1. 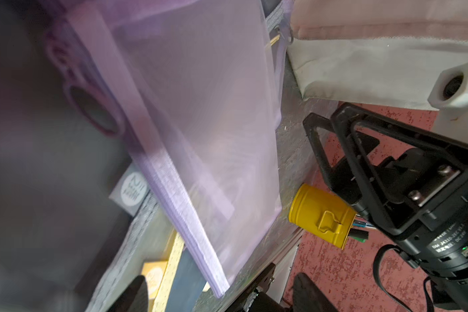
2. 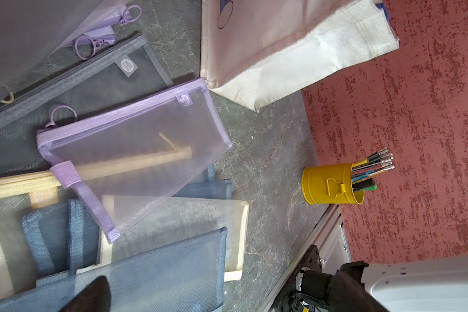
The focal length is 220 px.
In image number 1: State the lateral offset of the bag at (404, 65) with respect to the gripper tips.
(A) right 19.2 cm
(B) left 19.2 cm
A
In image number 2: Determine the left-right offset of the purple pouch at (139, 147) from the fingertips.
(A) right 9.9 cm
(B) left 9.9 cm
B
